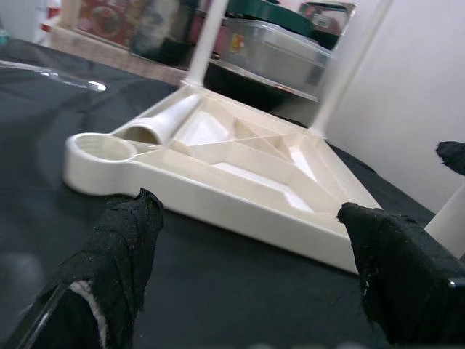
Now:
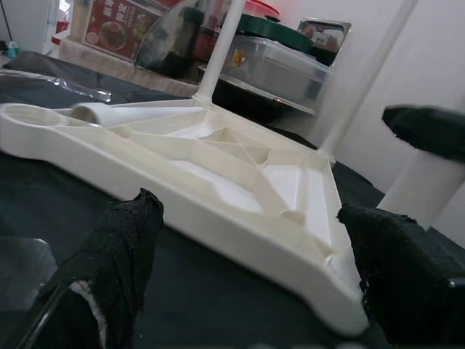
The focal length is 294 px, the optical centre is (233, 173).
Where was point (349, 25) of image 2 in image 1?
[353, 5]
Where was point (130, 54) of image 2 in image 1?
[124, 41]
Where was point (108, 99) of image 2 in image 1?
[101, 90]
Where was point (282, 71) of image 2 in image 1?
[283, 56]
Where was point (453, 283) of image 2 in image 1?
on the gripper
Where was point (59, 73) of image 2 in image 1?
[48, 62]
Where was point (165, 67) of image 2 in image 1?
[161, 55]
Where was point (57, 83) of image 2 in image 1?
[46, 73]
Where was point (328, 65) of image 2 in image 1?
[330, 48]
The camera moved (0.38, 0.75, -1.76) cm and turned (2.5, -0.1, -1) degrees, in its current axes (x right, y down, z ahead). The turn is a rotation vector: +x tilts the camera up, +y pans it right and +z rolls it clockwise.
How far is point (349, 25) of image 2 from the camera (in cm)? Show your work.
Same point in image 1: (353, 5)
Lens distortion: small
Corrected for the turn = (353, 5) rotated by (-2.5, 0.1, 1) degrees = (354, 24)
Disparity in x = 354 - 349 = 5 px, too small to triangulate
Estimated depth ~ 79.5 cm
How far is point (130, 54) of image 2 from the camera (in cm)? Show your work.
Same point in image 1: (124, 41)
Lens distortion: small
Corrected for the turn = (124, 41) rotated by (-2.5, 0.1, 1) degrees = (129, 54)
Disparity in x = 129 - 130 = -1 px, too small to triangulate
Estimated depth ~ 84.9 cm
